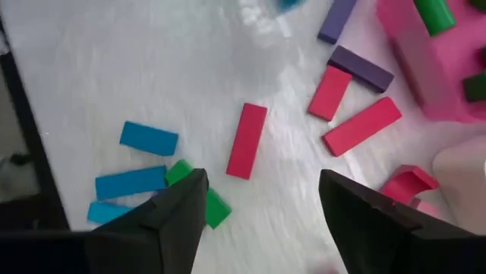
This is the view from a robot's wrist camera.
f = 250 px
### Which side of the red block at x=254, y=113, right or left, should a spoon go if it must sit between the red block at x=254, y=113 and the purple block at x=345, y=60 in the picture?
right

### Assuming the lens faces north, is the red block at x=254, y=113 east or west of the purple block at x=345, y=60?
west

